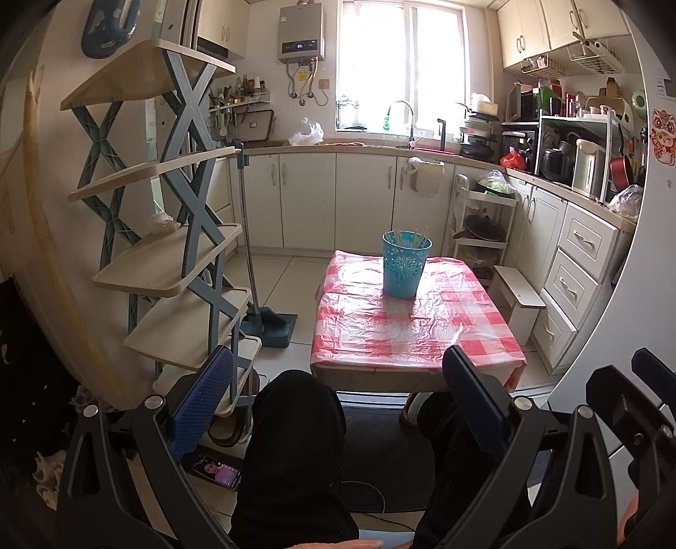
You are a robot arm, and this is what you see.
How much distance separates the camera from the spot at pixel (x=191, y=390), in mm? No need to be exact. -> 76 mm
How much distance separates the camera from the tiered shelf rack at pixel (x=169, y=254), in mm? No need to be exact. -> 393 mm
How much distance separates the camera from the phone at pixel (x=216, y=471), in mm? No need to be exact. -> 506 mm
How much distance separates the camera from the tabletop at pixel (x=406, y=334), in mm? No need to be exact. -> 583 mm
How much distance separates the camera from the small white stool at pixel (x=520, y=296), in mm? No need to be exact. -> 1001 mm
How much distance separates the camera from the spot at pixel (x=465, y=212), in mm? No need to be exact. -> 1441 mm
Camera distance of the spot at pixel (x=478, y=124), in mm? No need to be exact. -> 1411 mm
